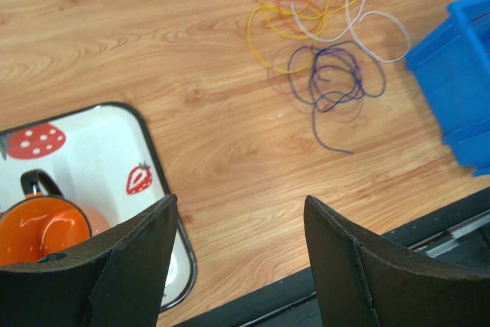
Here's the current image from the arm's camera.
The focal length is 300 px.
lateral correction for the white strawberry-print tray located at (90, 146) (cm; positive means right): -19.5
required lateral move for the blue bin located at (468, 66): right
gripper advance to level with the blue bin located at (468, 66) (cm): 29.4
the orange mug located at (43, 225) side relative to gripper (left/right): left
